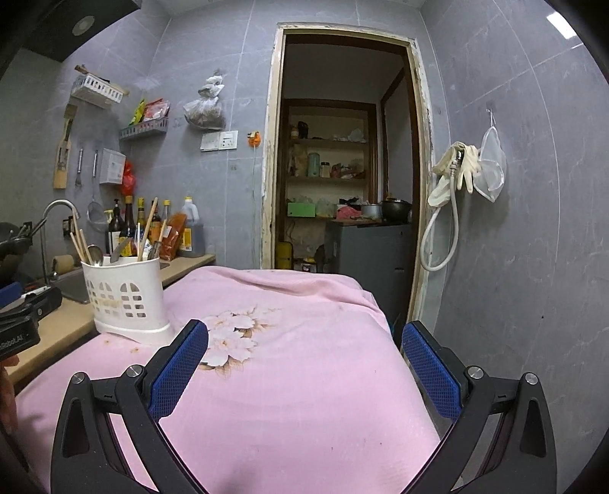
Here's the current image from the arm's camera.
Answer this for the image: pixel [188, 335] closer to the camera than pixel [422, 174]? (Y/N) Y
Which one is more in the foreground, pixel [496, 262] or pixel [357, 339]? pixel [357, 339]
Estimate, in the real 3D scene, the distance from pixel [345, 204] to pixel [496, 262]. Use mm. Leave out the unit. 1651
